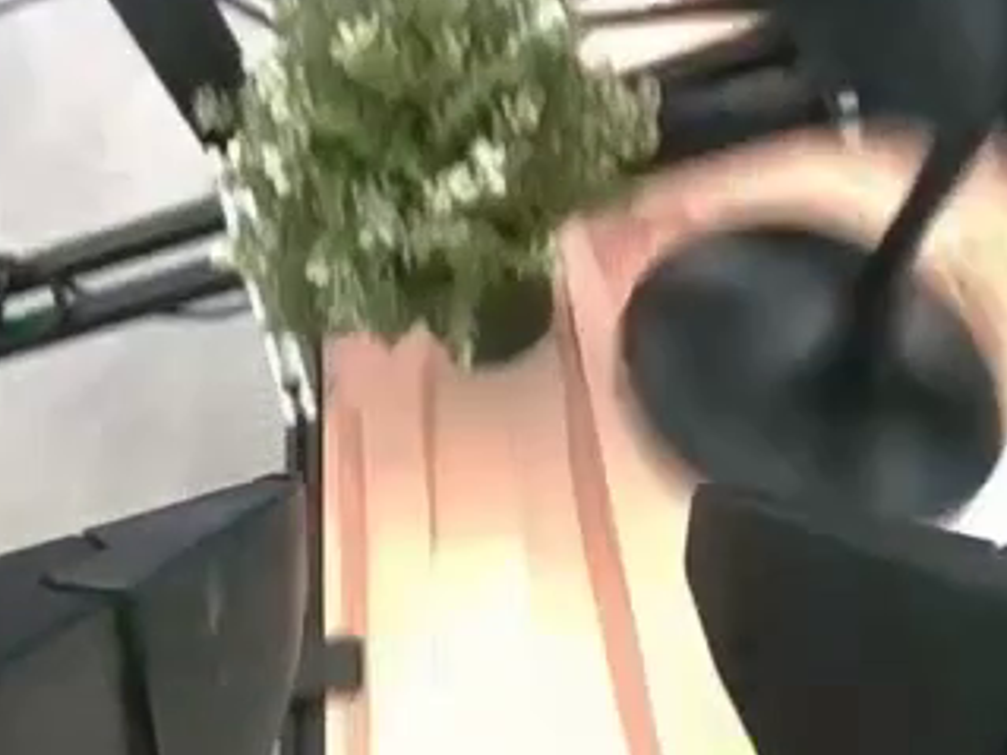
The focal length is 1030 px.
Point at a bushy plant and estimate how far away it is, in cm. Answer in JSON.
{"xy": [421, 124], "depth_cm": 40.6}
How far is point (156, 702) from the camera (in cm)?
6.9
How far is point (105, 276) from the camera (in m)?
0.700
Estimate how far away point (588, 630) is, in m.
0.442
